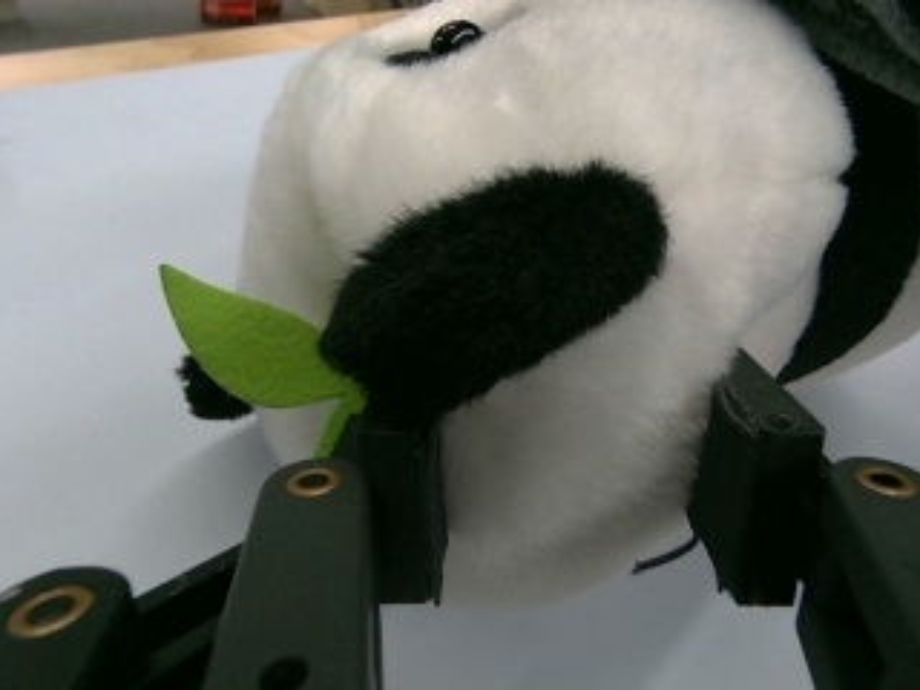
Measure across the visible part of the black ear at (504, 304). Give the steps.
Actual span ≈ 2.9 cm
Endpoints: (445, 198), (536, 362)
Apparent span = √((536 - 445)² + (362 - 198)²) = 188 px
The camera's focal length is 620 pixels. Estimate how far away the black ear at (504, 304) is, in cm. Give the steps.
Distance from the camera = focal length · actual span / apparent span = 620 · 2.9 / 188 = 9.6 cm
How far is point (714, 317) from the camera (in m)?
0.10
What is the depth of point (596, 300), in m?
0.10
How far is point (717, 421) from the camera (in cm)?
8.5
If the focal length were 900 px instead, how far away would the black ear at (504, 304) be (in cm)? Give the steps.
Distance from the camera = focal length · actual span / apparent span = 900 · 2.9 / 188 = 13.9 cm
